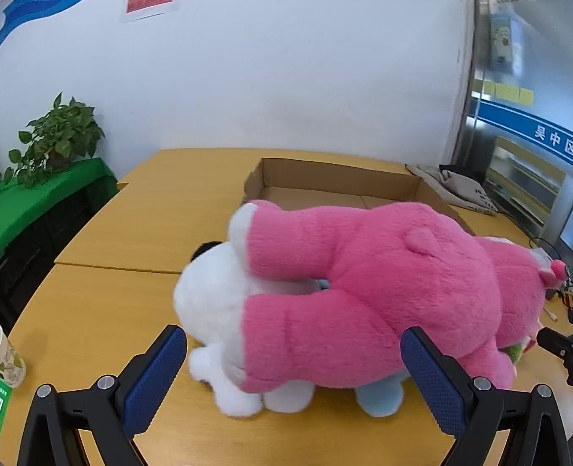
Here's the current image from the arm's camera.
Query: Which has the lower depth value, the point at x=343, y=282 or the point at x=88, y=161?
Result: point at x=343, y=282
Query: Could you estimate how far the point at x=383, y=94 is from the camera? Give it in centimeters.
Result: 94.0
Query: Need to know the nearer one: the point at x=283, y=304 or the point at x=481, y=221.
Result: point at x=283, y=304
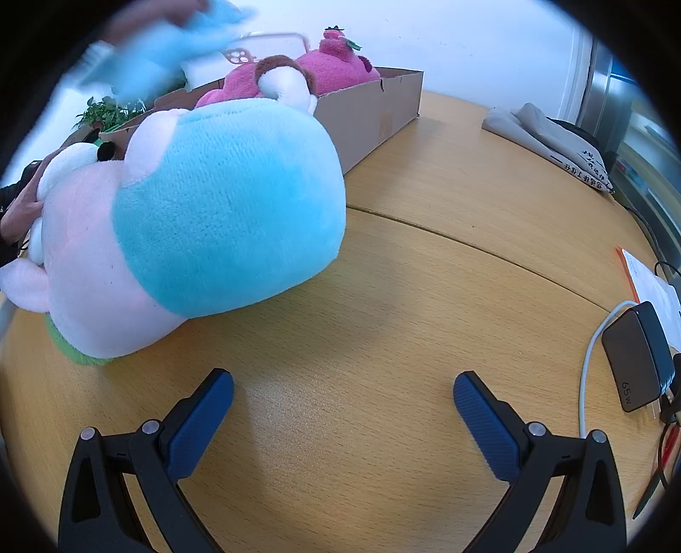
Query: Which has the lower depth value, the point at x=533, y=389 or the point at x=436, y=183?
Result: point at x=533, y=389
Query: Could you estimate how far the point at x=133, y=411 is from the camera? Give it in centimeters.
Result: 9.8
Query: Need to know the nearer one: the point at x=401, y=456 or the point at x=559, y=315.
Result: point at x=401, y=456
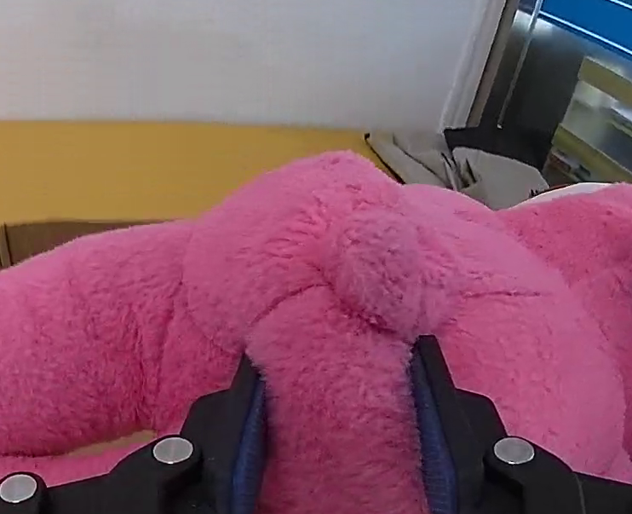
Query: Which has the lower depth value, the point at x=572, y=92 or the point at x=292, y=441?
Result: point at x=292, y=441
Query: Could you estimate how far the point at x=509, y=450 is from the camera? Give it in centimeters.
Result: 8.1
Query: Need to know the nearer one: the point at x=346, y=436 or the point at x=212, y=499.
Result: point at x=212, y=499
